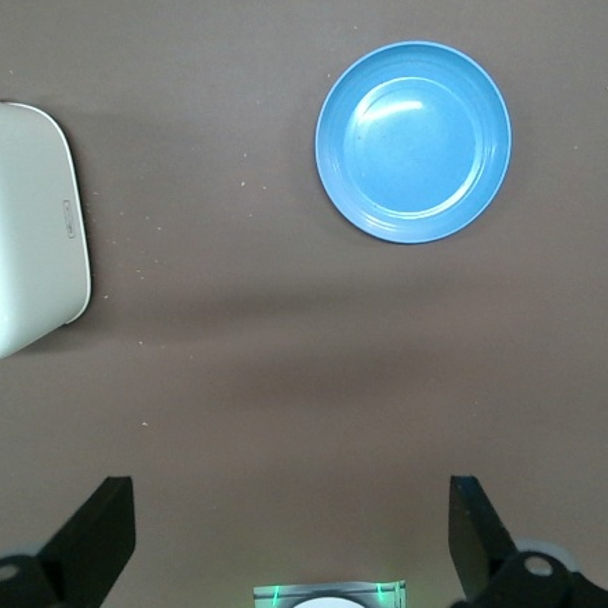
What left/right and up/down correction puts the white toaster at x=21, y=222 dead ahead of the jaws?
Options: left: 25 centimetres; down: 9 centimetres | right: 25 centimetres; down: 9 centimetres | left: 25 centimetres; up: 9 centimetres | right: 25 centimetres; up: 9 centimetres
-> left: 25 centimetres; up: 9 centimetres
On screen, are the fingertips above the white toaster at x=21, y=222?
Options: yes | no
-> no
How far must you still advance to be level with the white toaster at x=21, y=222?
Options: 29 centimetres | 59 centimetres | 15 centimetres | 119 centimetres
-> 29 centimetres
